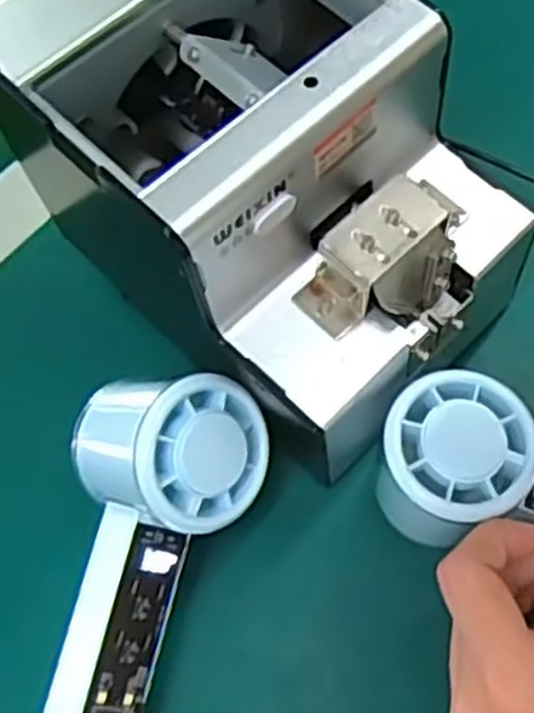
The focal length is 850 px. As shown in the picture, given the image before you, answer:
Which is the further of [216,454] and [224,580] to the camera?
[224,580]

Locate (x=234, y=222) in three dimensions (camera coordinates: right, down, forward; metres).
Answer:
(-0.010, -0.043, 0.275)

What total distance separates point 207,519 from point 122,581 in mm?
37

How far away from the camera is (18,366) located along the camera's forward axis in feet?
1.386

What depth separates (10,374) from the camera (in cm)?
42.1

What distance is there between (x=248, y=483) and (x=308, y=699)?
0.089 m

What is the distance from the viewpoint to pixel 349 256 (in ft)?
0.981

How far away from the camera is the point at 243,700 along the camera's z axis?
0.346 metres

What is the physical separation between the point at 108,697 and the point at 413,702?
0.379 ft

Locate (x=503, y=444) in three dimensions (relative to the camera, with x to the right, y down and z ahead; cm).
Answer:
(8.8, 3.3, 31.2)

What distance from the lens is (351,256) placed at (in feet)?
0.982

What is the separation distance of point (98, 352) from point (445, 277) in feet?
0.619

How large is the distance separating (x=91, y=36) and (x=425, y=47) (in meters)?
0.115

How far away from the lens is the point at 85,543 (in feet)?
1.289

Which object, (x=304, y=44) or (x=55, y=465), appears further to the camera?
(x=55, y=465)

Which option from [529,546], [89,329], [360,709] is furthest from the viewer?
[89,329]

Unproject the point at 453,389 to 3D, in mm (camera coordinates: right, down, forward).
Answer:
(71, 12, 319)

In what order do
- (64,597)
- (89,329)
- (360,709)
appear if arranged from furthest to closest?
(89,329) > (64,597) > (360,709)

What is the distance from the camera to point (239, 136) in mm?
272

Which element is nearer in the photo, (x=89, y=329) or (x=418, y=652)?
(x=418, y=652)

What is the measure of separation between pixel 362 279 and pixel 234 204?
0.183 ft

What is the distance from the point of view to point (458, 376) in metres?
0.319

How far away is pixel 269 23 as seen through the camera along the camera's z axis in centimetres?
34.9
